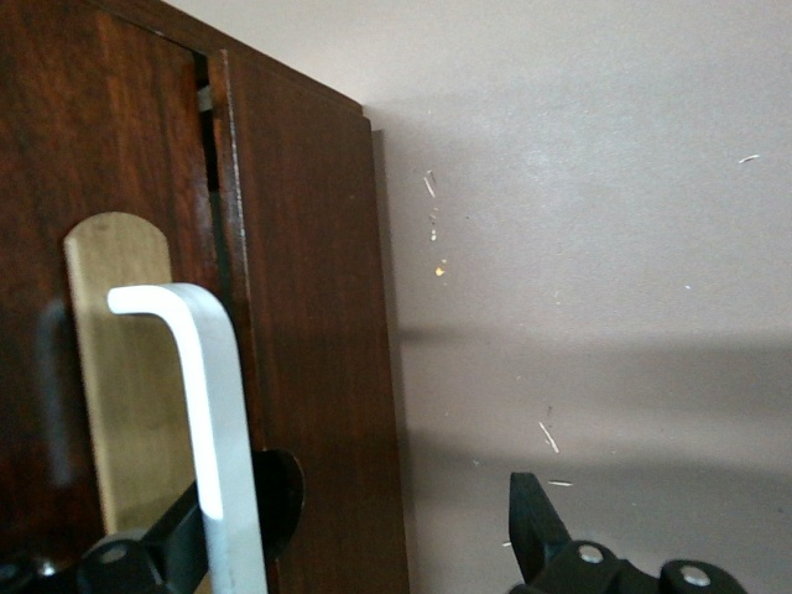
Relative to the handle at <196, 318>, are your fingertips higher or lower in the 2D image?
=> In the 2D image, the fingertips appear lower than the handle at <196, 318>.
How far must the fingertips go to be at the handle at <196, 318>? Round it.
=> Distance from the fingertips to the handle at <196, 318>: 3 inches.
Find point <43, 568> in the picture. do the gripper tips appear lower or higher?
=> In the picture, the gripper tips appear higher than point <43, 568>.
